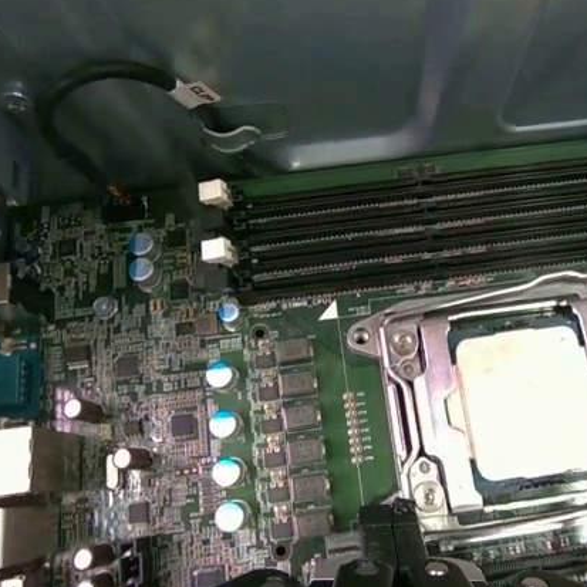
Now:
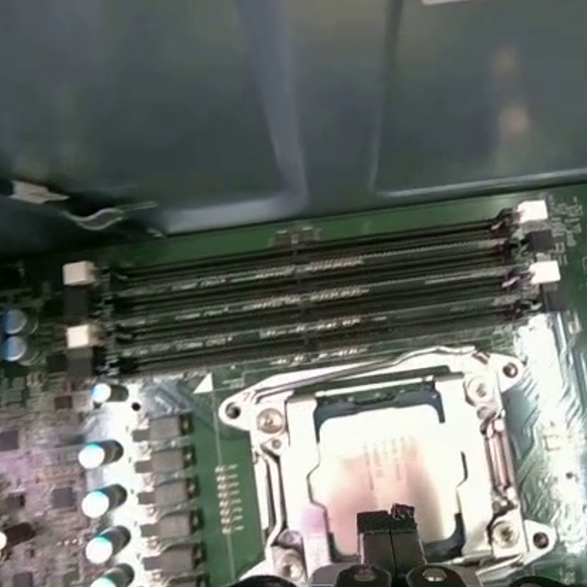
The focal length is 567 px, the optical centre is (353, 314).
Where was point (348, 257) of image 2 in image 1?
[472, 188]
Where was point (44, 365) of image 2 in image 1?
[167, 292]
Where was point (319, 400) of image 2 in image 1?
[452, 323]
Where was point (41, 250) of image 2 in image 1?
[166, 183]
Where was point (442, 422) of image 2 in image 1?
[582, 345]
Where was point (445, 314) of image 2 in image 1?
[572, 243]
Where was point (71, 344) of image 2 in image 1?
[206, 259]
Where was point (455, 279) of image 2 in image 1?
[579, 211]
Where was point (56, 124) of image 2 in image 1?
out of view
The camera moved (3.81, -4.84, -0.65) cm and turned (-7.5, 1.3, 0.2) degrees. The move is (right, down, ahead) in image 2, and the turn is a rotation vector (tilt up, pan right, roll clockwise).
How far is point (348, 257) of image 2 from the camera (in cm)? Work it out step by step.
Match in image 1: (472, 188)
Lens distortion: small
With the camera's turn undone = (472, 188) rotated by (7.5, -1.3, -0.2) degrees = (462, 108)
Disparity in y = 108 - 257 = -149 px
Pixels from centre = 108 - 314 = -206 px
Depth = (focal length * move down - pixels from centre * move ahead) / disparity = (567 * (-4.84) - (-206) * (-0.65)) / (-149) = (-2744.28 - 133.9) / (-149) = -2878.18 / (-149) = 19.3 cm
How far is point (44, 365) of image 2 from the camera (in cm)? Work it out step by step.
Match in image 1: (167, 292)
Lens distortion: small
With the camera's turn undone = (167, 292) rotated by (7.5, -1.3, -0.2) degrees = (150, 217)
Disparity in y = 217 - 365 = -148 px
Pixels from centre = 217 - 314 = -97 px
Depth = (focal length * move down - pixels from centre * move ahead) / disparity = (567 * (-4.84) - (-97) * (-0.65)) / (-148) = (-2744.28 - 63.05) / (-148) = -2807.33 / (-148) = 19.0 cm
